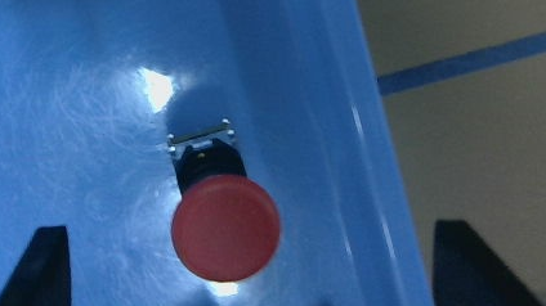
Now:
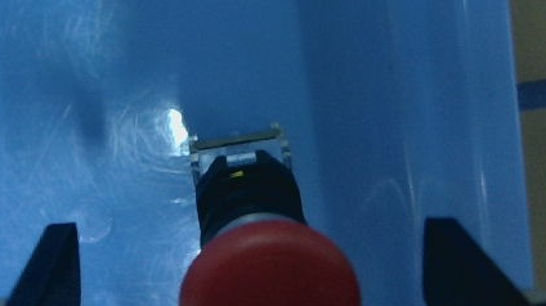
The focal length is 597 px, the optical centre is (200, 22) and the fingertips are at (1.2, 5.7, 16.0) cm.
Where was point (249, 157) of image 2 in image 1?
[207, 143]
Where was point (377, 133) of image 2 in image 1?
[295, 117]
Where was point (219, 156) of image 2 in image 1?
[188, 146]
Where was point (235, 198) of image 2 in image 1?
[200, 170]
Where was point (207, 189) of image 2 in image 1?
[182, 168]
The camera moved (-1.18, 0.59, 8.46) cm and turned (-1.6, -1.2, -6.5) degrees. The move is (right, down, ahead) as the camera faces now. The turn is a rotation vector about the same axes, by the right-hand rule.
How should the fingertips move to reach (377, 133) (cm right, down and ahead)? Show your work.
Match in image 1: (295, 117)
Lens distortion: small
Corrected for the turn = (295, 117) rotated by (1.6, 1.2, 6.5) degrees = (297, 111)
Disparity in x = 297 - 377 = -80 px
Pixels from centre = 297 - 200 = 97 px
Depth = (focal length · move right - pixels from centre · move ahead) / disparity = (597 · (-1.18) - 97 · 8.46) / (-80) = (-704.46 - 820.62) / (-80) = -1525.08 / (-80) = 19.1 cm
Right of the camera = (x - centre x) · depth / focal length = (377 - 200) · 19.1 / 597 = 5.7 cm
Down from the camera = (y - centre y) · depth / focal length = (133 - 22) · 19.1 / 597 = 3.6 cm
From the fingertips = (right, down, depth) - fingertips = (5.7, 3.6, 19.1) - (1.2, 5.7, 16.0) = (4.5, -2.1, 3.1) cm
Between the fingers? no
